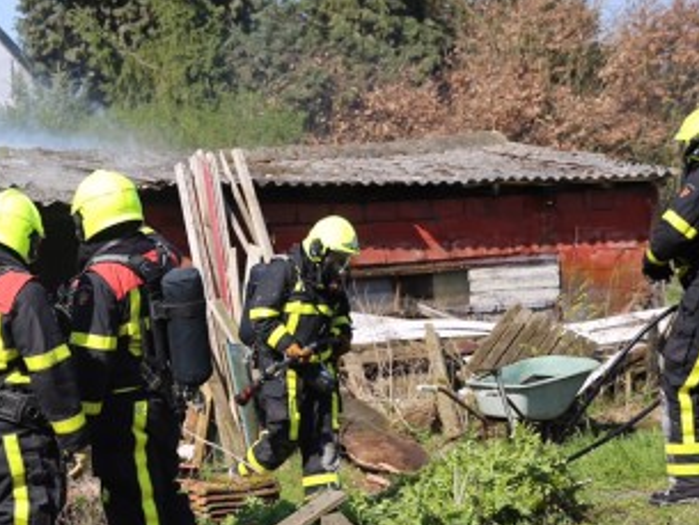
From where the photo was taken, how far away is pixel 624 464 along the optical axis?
11.1 meters

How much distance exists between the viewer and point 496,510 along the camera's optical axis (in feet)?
27.7

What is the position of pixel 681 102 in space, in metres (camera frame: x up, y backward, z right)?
(3.30, -31.10, 6.75)

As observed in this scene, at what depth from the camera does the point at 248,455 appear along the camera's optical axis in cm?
1217

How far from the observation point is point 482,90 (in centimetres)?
2802

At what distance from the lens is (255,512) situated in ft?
27.6

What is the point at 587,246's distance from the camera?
18031mm

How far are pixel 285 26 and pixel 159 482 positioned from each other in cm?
2454

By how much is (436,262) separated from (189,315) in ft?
32.6

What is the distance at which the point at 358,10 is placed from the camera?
1204 inches

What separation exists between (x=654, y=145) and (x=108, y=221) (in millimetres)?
22797

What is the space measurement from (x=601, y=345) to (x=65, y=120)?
9707 mm

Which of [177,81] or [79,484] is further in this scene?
[177,81]

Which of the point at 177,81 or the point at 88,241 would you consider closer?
the point at 88,241

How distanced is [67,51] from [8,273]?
78.4 ft

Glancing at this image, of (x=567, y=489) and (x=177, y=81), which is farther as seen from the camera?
(x=177, y=81)

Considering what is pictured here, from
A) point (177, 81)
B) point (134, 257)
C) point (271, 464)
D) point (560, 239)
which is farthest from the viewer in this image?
point (177, 81)

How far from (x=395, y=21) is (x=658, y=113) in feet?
18.4

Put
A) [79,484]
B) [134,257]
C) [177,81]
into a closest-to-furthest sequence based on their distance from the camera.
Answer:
[134,257]
[79,484]
[177,81]

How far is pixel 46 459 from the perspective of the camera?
624 cm

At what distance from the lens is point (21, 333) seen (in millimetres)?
6089

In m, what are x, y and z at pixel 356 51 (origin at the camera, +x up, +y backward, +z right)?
(4.33, -30.10, 0.12)

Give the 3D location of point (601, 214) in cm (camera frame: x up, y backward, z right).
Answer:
(58, -1809, 300)
